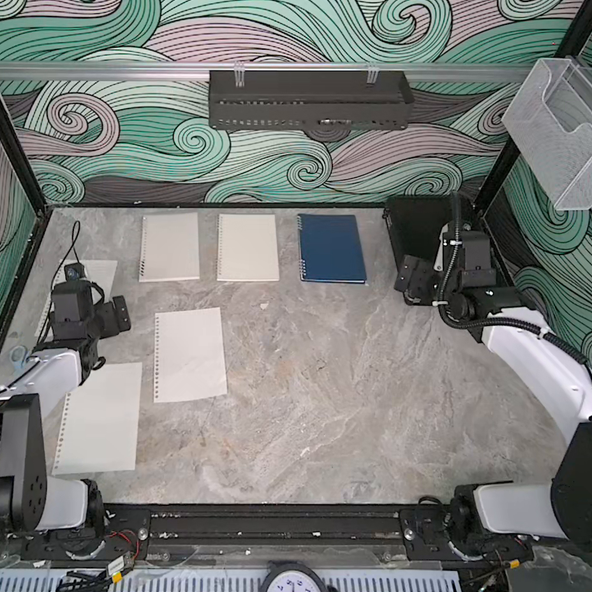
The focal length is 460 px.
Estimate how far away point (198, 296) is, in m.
1.056
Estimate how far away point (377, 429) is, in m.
0.862
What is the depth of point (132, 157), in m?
1.172
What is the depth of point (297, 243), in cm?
115.0
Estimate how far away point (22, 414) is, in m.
0.454
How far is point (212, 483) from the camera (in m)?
0.804
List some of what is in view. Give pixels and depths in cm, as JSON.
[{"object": "near open spiral notebook", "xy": [247, 244], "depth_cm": 115.1}]
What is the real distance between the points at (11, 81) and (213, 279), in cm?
62.0
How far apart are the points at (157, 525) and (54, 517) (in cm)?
27.2
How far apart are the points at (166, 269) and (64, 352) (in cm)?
47.1
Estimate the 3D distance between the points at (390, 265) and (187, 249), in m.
0.492
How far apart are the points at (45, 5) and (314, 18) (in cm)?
51.5
